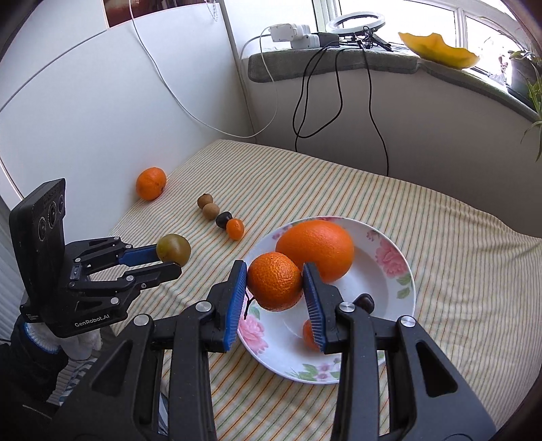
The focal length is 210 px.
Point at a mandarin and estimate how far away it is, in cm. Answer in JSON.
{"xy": [275, 282], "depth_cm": 11.0}
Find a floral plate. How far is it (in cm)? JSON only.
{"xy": [403, 271], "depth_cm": 17.2}
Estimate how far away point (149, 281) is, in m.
0.144
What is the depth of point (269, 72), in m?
0.432
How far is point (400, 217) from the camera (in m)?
0.249
